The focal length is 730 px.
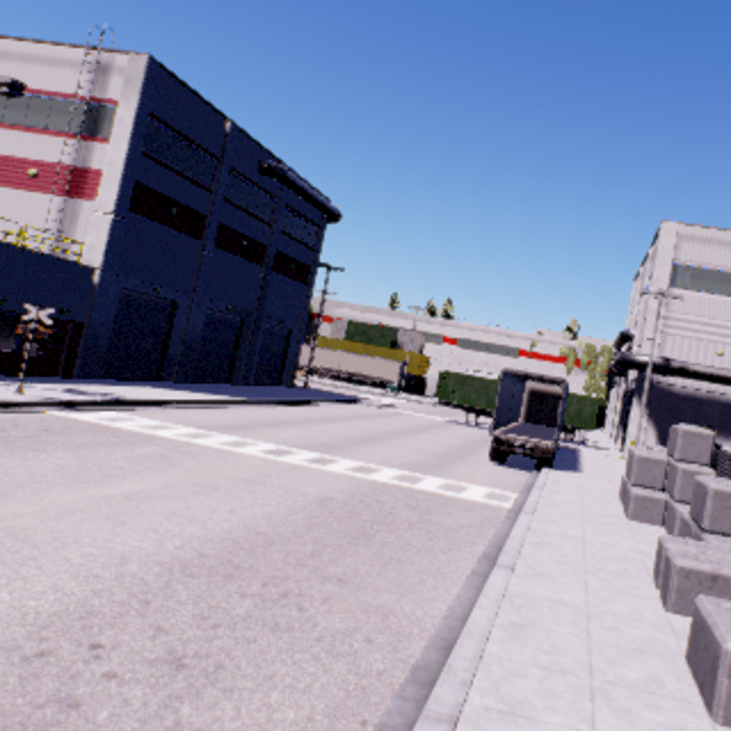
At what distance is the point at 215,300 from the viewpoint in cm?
4449

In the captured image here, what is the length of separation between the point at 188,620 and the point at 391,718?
3.04 m

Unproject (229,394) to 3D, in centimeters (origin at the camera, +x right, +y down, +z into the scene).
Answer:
(-687, 142, 4084)

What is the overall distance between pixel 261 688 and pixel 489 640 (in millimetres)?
2823

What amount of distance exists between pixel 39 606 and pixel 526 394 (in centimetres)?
3797

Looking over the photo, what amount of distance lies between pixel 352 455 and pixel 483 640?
56.6ft

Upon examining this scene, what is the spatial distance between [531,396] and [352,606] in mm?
35627

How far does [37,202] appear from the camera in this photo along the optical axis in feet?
118

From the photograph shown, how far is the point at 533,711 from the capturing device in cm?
711

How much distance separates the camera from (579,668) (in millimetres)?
8357

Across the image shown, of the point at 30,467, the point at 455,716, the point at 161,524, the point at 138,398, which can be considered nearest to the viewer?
the point at 455,716

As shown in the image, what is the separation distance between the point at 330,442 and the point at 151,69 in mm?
19473

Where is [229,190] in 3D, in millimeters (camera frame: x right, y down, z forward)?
(-7604, -10326, 44184)

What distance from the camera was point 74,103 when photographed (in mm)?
35203

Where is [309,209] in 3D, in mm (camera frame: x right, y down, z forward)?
(-3787, -11729, 55203)

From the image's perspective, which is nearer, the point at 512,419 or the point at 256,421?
the point at 256,421

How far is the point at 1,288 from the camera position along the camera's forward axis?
2994cm

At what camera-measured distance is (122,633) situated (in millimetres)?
8477

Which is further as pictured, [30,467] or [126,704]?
[30,467]

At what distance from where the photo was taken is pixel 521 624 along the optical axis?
31.6ft

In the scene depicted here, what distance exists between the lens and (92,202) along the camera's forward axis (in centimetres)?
3515

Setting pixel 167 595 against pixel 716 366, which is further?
pixel 716 366

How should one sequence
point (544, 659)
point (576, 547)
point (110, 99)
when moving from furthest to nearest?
point (110, 99)
point (576, 547)
point (544, 659)
